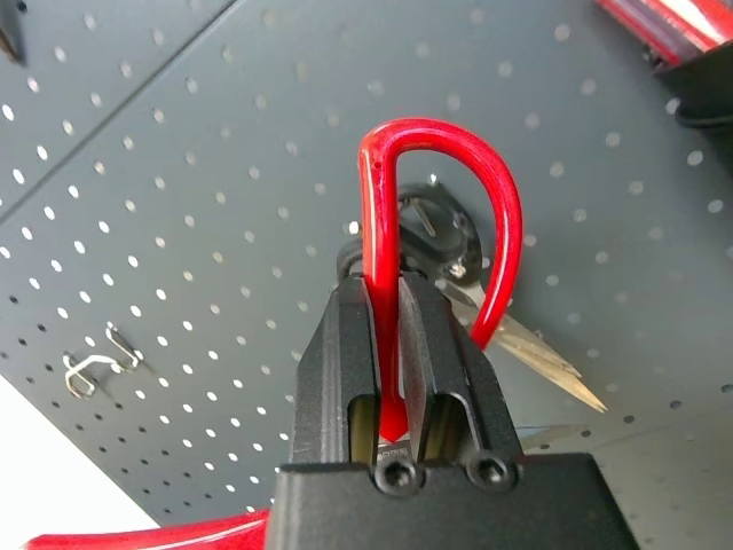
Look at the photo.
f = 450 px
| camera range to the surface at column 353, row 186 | 20.9 centimeters. |
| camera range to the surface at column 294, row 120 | 20.4 centimeters. |
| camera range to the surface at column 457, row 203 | 20.0 centimeters. |
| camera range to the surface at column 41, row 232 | 25.9 centimeters. |
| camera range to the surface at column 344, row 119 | 19.9 centimeters. |
